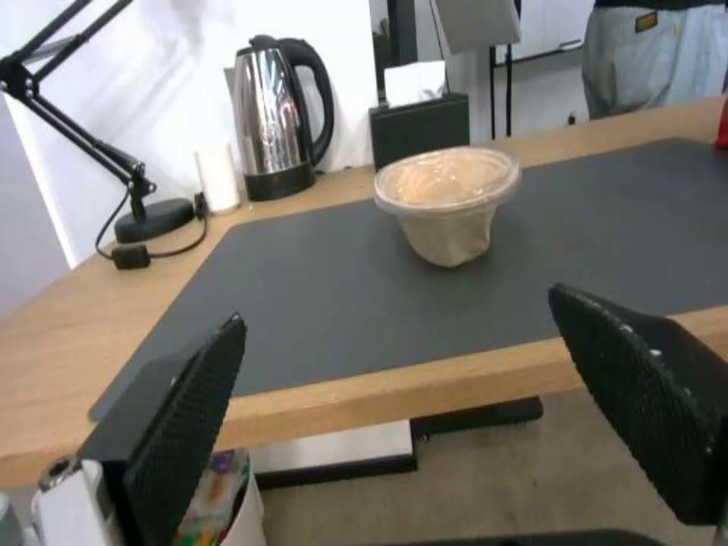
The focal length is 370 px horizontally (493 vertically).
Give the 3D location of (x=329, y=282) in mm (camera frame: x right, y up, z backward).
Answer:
(-38, -3, -402)

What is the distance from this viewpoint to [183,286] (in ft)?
1.530

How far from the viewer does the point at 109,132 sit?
0.879 metres

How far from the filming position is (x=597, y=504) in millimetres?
1095

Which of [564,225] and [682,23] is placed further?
[682,23]

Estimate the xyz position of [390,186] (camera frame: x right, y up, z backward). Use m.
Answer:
(0.031, 0.082, -0.433)

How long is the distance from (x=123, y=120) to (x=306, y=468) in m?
0.966

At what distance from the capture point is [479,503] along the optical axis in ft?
3.756

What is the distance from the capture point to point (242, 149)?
0.753 metres

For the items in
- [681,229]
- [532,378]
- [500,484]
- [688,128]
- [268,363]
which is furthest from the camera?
[500,484]

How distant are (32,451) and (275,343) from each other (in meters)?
0.179

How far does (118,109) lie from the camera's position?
2.828 feet

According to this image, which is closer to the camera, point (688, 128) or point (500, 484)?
point (688, 128)

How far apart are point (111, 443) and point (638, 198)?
556mm

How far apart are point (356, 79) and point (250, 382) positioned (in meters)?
0.685

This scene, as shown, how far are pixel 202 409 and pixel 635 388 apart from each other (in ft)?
0.341

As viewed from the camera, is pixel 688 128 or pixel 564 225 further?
pixel 688 128

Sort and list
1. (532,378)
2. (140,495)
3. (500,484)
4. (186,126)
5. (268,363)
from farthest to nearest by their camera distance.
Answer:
(500,484) → (186,126) → (268,363) → (532,378) → (140,495)

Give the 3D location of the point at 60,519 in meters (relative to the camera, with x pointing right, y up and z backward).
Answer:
(-0.050, -0.030, -0.060)

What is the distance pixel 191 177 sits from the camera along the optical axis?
2.984 ft

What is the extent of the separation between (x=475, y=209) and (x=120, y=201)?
948 mm

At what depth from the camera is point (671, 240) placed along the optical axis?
359 mm

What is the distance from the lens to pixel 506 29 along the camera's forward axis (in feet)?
5.401
